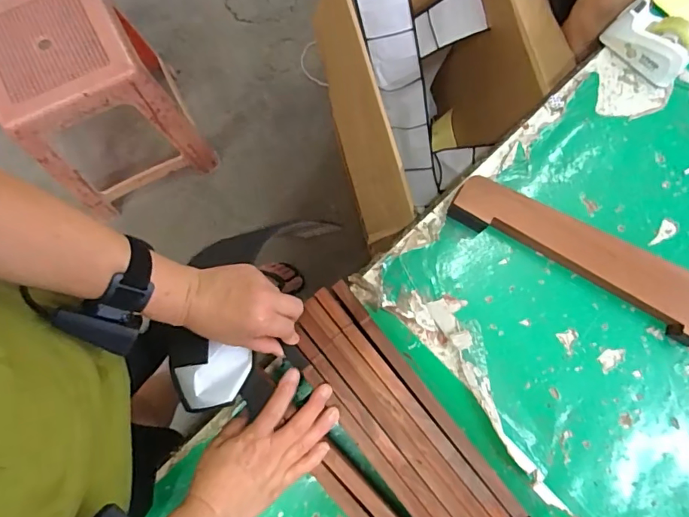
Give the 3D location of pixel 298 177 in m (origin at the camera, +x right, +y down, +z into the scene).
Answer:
(-0.125, -0.224, 1.311)

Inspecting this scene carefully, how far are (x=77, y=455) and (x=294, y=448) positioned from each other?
19.8 centimetres

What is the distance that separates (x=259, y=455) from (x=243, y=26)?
1273 mm

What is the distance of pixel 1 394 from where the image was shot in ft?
1.07

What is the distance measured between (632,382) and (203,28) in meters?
1.39

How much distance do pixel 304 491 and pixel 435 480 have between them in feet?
0.51

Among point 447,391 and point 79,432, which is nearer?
point 79,432

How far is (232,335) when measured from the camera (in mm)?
474

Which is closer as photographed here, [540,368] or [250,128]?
[540,368]

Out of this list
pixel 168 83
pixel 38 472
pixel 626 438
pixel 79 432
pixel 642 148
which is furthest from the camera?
pixel 168 83

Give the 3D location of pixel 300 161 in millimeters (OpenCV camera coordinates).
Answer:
(-121, -267, 1311)

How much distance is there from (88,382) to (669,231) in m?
0.70

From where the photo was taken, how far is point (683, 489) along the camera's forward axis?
555 mm

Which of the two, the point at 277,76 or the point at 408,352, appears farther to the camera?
the point at 277,76

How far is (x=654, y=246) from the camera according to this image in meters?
0.62

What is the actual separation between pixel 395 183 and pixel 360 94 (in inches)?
6.25

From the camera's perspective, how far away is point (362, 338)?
0.54 metres

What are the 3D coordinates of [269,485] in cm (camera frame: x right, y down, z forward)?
(-7.7, 23.4, 49.1)

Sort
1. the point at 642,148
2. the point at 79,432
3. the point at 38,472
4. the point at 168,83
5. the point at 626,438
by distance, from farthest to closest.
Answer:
the point at 168,83 > the point at 642,148 > the point at 626,438 > the point at 79,432 > the point at 38,472

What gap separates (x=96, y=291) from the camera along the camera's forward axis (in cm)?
40.4

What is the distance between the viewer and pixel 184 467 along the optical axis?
0.57m

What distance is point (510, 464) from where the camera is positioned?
1.825 feet

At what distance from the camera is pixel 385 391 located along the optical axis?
1.725 feet
